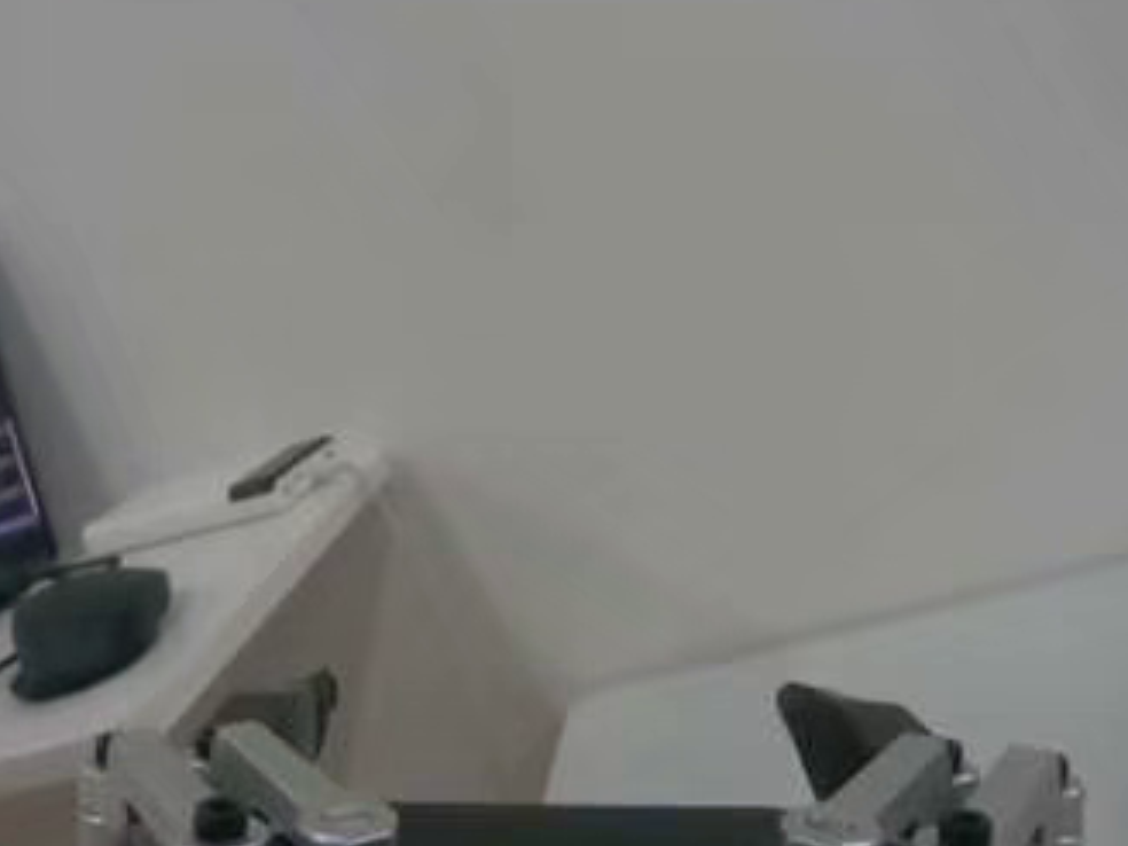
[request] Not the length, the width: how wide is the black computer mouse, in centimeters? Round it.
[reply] Roughly 7 centimeters.
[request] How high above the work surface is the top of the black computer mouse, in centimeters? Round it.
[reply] It reaches 25 centimeters.
